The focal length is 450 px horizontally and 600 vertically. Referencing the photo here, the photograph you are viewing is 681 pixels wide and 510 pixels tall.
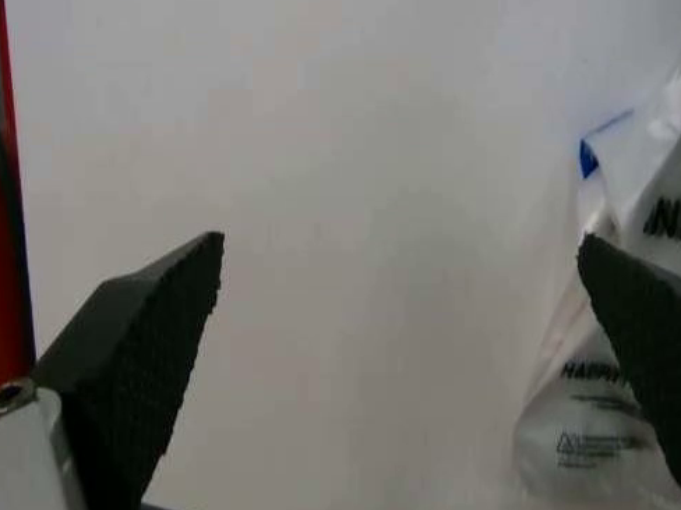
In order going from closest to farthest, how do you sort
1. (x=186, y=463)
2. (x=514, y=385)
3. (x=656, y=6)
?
1. (x=656, y=6)
2. (x=514, y=385)
3. (x=186, y=463)

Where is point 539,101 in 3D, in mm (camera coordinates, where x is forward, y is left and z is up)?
(460, -208, 120)

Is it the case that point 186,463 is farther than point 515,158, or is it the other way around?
point 186,463

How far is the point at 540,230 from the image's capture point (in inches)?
19.06

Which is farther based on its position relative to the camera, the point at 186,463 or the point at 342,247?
the point at 186,463

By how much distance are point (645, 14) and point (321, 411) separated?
48.2 centimetres

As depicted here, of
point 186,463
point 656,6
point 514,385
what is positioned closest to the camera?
point 656,6

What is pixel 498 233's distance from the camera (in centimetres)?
49.3

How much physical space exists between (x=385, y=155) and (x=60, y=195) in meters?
0.410

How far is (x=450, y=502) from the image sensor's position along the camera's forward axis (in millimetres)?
567

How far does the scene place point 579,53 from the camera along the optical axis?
444 mm

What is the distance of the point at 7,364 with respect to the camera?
0.642m

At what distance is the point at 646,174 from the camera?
394mm

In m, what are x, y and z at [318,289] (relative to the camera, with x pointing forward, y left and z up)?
(0.543, 0.024, -0.031)

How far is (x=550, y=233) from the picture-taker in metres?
0.483

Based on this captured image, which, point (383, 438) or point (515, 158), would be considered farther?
point (383, 438)

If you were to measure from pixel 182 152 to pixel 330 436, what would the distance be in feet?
1.045

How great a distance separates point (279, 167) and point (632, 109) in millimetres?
377

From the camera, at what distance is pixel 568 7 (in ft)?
1.437

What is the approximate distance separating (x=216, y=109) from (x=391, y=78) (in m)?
0.201

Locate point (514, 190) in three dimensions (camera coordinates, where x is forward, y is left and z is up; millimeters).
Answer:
(481, -189, 53)

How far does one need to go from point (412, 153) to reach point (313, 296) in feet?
0.564

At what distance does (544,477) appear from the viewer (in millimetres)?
488
